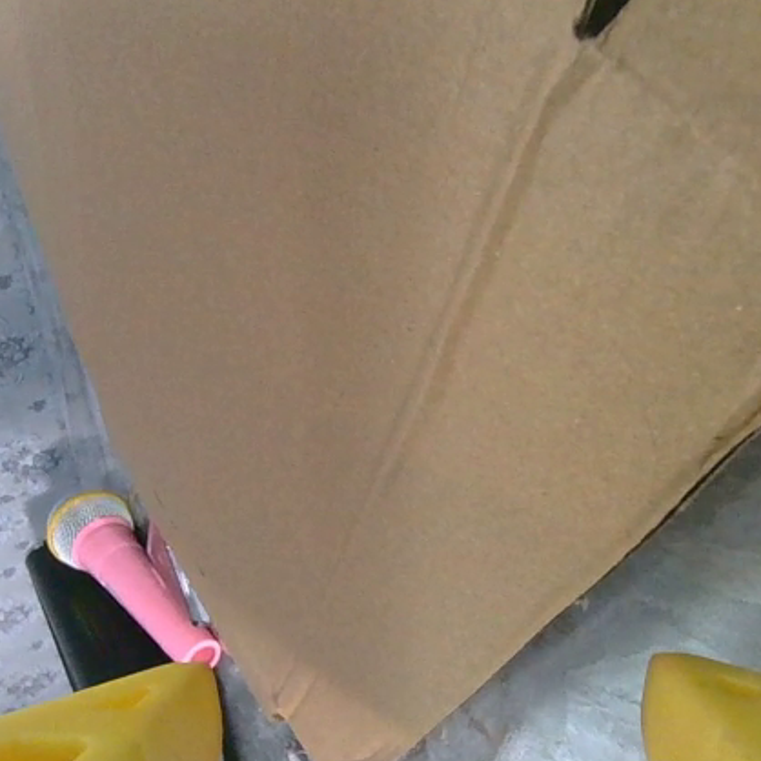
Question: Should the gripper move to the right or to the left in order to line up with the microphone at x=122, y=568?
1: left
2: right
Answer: 1

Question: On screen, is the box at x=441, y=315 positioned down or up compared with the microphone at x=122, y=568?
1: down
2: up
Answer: 2

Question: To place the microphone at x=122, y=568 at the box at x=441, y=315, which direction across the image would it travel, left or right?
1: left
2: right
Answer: 2

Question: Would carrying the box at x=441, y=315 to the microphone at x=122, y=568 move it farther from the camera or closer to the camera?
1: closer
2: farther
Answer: 2

